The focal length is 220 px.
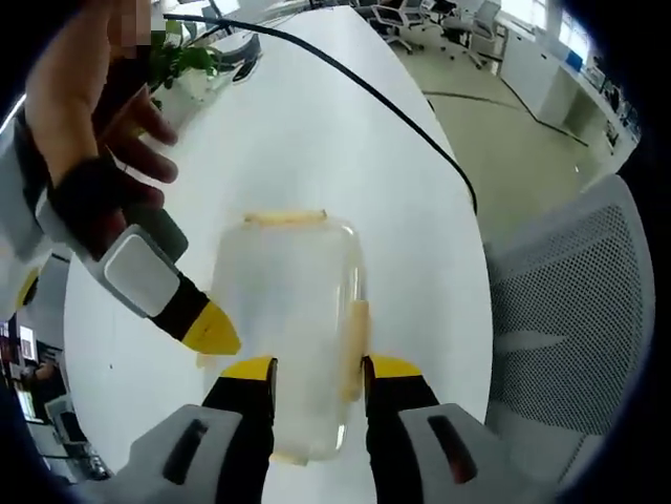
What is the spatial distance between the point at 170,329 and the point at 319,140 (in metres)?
0.274

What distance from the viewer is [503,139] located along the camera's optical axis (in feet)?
3.572

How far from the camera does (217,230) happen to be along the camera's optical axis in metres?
0.252

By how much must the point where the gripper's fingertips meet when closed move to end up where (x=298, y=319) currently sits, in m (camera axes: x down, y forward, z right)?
(0.011, 0.077, -0.027)

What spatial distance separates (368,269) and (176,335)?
0.549 feet

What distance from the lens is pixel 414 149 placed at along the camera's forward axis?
0.781 feet

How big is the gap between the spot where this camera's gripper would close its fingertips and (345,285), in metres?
0.084

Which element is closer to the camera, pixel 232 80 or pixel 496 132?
pixel 232 80

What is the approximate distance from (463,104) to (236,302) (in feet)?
6.565

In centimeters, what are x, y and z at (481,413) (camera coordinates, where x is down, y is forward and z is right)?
(15.6, 13.5, 14.9)

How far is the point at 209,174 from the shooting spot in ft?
0.952

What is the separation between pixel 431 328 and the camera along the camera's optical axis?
176 mm

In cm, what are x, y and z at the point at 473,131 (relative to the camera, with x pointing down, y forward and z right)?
(-85.7, 114.1, 101.2)

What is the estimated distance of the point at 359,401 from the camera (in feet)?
0.547

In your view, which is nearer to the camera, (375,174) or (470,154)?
(375,174)

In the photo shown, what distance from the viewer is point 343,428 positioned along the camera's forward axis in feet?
0.523

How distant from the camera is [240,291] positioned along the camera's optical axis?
221 millimetres

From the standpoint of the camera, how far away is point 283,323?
0.202 m

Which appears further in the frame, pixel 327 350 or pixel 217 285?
pixel 217 285

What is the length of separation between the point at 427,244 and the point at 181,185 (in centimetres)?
37.1

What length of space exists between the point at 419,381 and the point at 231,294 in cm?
20.4

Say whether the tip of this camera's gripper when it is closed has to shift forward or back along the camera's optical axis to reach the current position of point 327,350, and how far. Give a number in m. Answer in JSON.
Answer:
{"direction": "forward", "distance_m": 0.063}

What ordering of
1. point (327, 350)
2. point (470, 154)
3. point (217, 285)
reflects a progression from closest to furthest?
point (327, 350) < point (217, 285) < point (470, 154)

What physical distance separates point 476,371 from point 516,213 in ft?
4.173

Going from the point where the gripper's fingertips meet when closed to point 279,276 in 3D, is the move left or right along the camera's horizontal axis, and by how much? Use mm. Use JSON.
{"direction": "left", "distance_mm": 48}

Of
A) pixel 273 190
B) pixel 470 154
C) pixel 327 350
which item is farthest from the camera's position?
pixel 470 154

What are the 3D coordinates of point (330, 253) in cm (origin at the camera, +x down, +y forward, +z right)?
(0.0, 21.6, 0.1)
